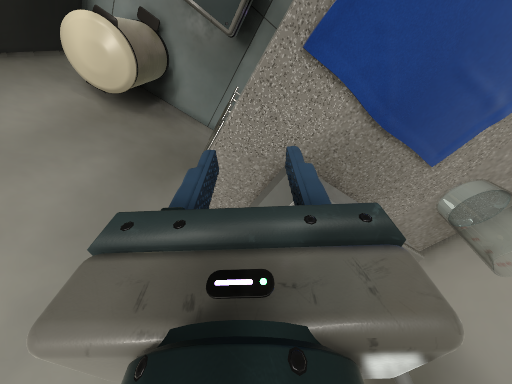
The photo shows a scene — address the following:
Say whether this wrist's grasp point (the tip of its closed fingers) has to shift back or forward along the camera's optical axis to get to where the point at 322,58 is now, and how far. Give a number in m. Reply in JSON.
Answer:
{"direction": "forward", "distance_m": 0.089}

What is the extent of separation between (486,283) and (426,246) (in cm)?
12.3

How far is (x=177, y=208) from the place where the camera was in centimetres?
9.5

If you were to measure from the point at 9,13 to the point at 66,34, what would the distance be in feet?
0.654

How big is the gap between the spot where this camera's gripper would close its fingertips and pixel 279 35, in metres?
0.190

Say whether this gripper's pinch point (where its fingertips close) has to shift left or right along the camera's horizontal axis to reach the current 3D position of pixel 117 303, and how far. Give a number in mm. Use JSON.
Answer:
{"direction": "left", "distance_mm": 33}

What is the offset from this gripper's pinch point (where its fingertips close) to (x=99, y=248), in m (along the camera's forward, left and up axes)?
(-0.095, 0.051, -0.048)

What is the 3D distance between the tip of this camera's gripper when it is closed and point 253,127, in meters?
0.170

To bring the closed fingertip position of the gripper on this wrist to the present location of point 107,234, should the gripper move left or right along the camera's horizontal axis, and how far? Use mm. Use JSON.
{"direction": "left", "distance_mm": 52}

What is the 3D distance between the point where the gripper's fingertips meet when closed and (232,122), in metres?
0.172

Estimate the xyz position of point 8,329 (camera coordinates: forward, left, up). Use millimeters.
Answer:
(307, 403, -224)

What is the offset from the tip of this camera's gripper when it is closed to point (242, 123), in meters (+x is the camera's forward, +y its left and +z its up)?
(0.147, 0.018, 0.083)

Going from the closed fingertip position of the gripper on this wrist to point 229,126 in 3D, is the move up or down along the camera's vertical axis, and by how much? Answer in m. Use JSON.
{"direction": "up", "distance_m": 0.079}

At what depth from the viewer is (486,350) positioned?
36.9 cm

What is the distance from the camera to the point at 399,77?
265mm

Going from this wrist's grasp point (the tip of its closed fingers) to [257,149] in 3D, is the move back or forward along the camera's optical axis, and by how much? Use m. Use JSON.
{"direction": "forward", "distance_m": 0.175}

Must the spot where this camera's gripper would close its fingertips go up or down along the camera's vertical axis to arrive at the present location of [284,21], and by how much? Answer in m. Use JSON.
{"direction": "up", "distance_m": 0.181}

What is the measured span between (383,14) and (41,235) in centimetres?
71.0

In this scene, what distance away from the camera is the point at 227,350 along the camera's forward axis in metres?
0.035

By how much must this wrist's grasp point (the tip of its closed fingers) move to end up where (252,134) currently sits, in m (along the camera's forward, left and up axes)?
(0.158, 0.002, 0.069)
